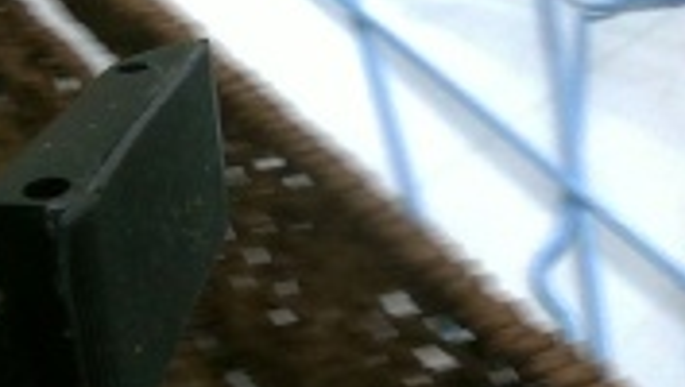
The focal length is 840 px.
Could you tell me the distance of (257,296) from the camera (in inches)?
8.28

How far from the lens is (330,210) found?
0.534 ft

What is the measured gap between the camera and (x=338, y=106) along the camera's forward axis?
0.329 meters

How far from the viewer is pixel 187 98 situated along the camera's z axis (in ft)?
0.329

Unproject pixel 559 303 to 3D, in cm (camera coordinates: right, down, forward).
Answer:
(7.2, 3.6, 27.0)

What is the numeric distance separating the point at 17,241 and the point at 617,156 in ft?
0.890

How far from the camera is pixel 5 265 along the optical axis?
7.8 centimetres

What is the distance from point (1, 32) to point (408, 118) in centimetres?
14.2

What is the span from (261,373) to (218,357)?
2.1 cm

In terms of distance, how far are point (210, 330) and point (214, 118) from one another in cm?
16.0

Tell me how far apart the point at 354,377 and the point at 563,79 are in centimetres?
19.5

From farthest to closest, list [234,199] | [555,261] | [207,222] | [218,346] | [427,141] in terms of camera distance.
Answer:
1. [427,141]
2. [555,261]
3. [218,346]
4. [234,199]
5. [207,222]

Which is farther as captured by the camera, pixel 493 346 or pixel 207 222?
pixel 493 346

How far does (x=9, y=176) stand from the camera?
3.15 inches

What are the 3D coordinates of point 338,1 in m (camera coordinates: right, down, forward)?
(-0.001, -0.084, 0.370)

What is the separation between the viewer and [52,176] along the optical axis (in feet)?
0.261

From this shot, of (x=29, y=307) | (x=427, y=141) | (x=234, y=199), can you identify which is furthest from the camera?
(x=427, y=141)

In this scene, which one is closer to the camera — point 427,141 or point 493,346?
point 493,346

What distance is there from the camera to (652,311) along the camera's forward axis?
10.54 inches

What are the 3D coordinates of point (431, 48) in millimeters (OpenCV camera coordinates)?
(38, -61, 351)

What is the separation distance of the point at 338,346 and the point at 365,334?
0.015m

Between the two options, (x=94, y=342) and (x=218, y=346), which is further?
(x=218, y=346)

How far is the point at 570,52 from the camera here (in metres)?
0.350
